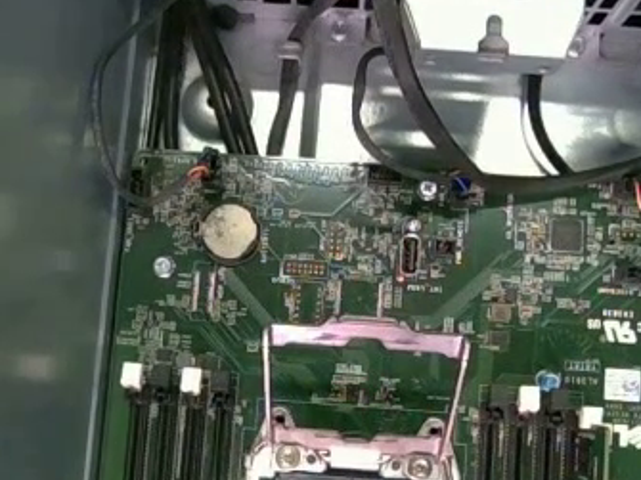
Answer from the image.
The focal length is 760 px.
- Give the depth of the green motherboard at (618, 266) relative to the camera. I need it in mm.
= 275
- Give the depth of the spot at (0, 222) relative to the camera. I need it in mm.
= 189
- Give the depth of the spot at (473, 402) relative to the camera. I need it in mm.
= 267
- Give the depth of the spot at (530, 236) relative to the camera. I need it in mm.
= 278
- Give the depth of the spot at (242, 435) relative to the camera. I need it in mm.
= 267
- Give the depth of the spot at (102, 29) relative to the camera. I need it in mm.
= 257
